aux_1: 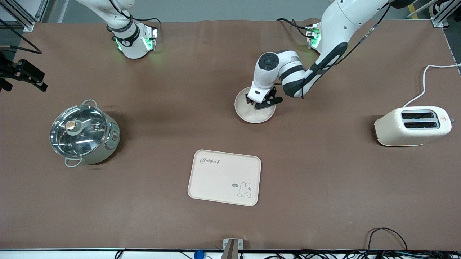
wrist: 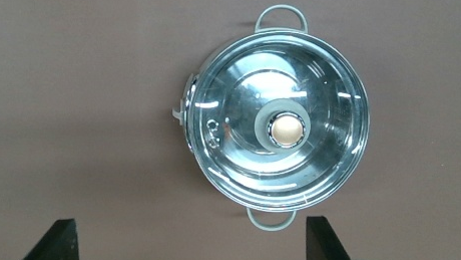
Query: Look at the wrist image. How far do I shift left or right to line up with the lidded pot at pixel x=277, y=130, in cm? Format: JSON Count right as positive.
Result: {"right_cm": 8.6}
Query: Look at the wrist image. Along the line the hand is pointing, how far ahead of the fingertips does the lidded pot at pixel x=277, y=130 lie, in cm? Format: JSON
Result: {"result_cm": 30.0}
